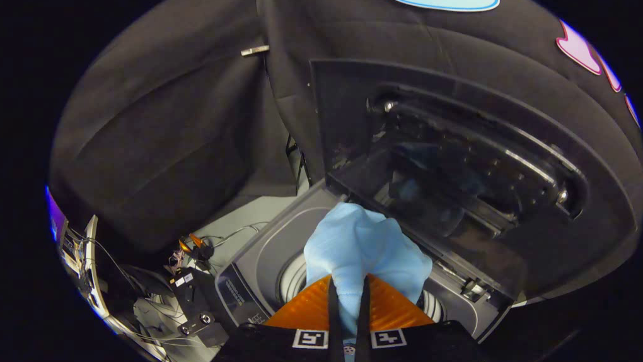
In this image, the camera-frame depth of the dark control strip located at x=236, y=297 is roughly 0.213 metres.
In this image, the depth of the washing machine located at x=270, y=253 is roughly 0.286 metres.
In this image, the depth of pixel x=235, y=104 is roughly 0.752 metres.
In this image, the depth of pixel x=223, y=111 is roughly 0.737 metres.
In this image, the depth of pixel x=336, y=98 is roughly 0.205 metres.
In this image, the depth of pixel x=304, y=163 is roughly 1.099 metres.
